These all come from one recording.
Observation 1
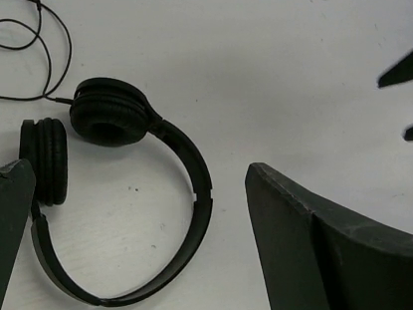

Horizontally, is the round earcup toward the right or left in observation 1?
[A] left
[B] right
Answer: A
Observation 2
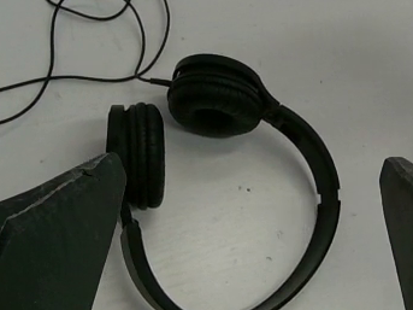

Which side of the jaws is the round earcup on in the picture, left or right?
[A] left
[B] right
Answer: A
